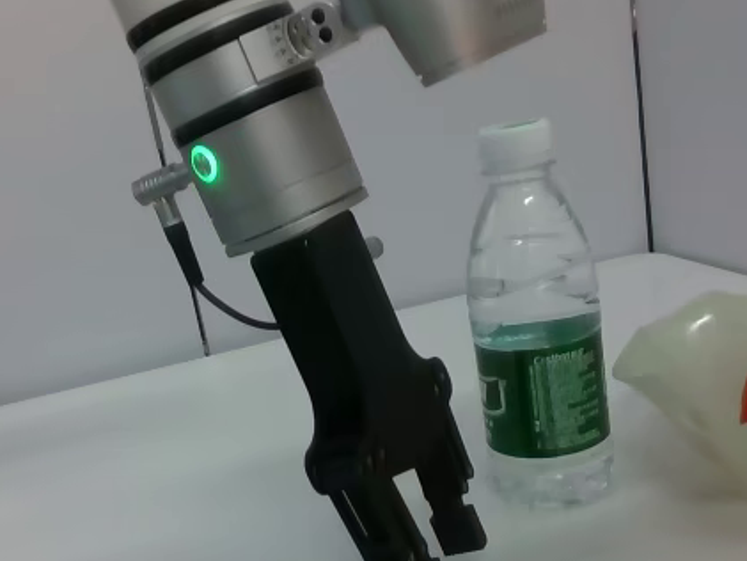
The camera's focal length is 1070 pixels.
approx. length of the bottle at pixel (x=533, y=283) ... 176 millimeters.
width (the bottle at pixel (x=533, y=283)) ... 58 millimeters.
